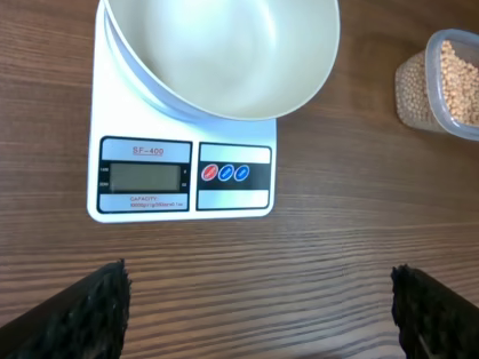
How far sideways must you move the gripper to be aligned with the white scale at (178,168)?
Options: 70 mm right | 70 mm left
70 mm left
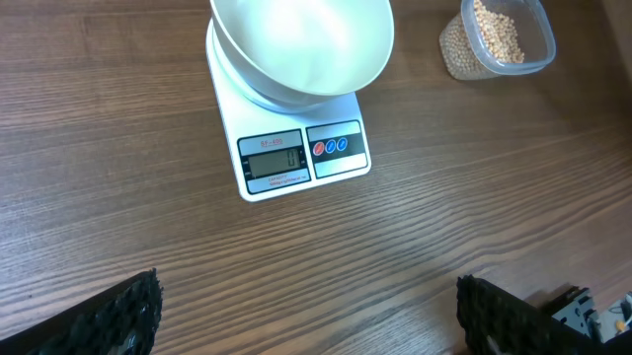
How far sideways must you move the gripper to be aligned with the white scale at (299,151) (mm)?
17 mm left
